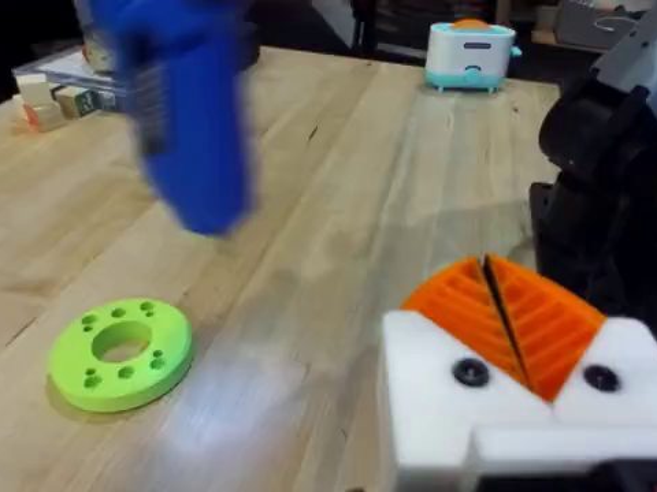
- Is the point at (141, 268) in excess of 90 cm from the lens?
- No.
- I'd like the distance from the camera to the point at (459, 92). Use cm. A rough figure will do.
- 80 cm.
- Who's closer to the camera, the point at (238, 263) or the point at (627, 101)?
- The point at (627, 101).
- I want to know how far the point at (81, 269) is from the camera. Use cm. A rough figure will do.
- 43 cm.
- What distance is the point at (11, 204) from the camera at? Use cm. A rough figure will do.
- 51 cm.
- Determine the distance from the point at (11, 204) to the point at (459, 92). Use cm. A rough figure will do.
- 64 cm.
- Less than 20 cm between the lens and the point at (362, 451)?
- No.
